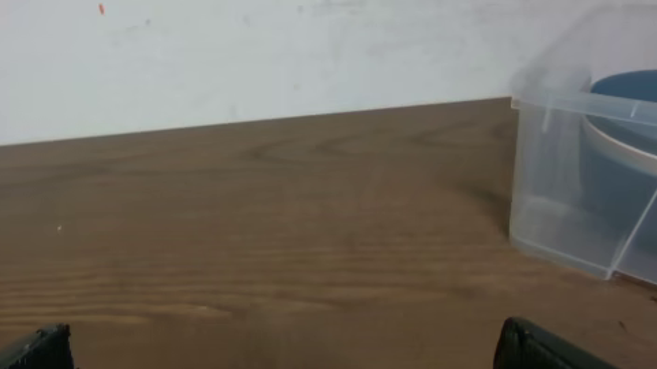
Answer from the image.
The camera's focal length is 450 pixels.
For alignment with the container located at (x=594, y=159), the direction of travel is right.
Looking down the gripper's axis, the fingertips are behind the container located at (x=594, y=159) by nineteen centimetres.
